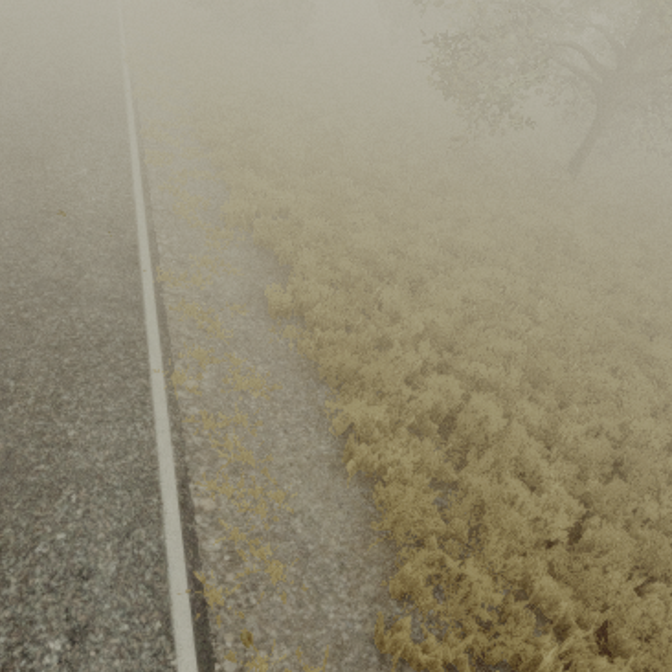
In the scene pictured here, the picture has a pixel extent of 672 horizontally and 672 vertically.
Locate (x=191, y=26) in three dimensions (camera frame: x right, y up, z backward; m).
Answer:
(-6.64, 14.25, -26.48)

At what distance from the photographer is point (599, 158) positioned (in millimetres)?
24324

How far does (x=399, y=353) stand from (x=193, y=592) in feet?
15.8

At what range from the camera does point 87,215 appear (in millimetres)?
10748

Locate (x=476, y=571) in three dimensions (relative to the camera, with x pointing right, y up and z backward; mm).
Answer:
(1406, -2359, -5997)

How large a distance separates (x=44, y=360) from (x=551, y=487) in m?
6.87

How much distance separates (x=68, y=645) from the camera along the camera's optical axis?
196 inches

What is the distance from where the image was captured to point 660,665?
5.94 m

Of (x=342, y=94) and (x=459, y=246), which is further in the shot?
(x=342, y=94)

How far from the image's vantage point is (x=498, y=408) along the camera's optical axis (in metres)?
8.53

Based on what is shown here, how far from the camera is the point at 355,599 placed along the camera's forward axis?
616 cm

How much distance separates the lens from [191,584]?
5739 millimetres

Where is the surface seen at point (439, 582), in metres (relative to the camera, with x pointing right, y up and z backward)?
(1.13, -2.70, -6.56)

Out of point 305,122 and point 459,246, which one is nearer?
point 459,246

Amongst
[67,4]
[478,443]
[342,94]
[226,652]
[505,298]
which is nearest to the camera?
[226,652]

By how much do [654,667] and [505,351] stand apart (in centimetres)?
534

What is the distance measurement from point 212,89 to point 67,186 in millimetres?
8994

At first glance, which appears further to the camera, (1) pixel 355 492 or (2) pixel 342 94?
(2) pixel 342 94

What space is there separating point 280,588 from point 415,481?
2097 millimetres

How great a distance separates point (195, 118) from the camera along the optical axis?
16905 mm

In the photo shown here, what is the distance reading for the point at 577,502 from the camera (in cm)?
784

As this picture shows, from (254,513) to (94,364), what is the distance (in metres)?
2.95

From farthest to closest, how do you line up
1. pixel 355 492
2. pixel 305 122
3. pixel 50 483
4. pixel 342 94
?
pixel 342 94
pixel 305 122
pixel 355 492
pixel 50 483
